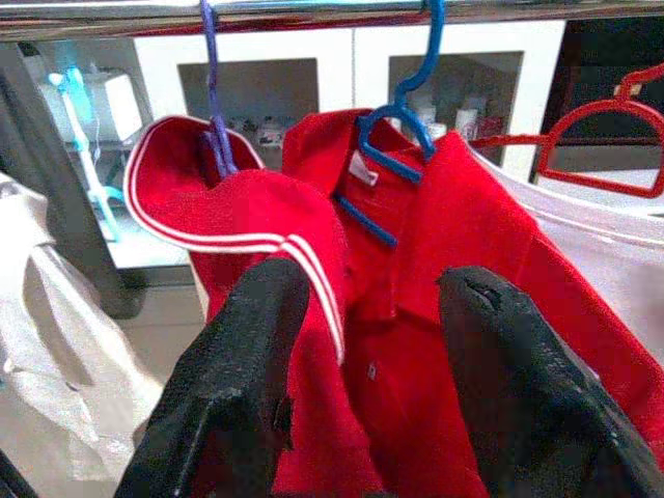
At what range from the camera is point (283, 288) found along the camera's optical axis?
0.081m

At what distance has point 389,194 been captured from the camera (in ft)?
0.929

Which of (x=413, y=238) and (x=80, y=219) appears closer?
(x=413, y=238)

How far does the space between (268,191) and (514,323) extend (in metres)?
0.141

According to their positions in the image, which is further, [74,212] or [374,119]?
[74,212]

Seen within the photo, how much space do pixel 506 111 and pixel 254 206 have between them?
0.742 meters

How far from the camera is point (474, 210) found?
226 millimetres

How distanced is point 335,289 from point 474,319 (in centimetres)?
9.7

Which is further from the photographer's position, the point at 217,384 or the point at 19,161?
the point at 19,161

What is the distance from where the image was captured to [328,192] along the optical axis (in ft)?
0.968

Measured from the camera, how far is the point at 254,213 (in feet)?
0.616

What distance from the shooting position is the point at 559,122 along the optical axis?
11.52 inches

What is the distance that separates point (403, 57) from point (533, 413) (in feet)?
2.490

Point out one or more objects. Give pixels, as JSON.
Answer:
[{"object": "blue hanger", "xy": [399, 123]}, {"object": "purple hanger", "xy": [213, 100]}]

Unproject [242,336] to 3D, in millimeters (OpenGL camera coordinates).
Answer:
(-15, -14, -67)

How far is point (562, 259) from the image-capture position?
8.20 inches

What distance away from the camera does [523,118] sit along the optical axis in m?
0.781

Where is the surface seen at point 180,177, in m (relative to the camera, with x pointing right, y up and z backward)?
(-0.104, 0.049, -0.277)
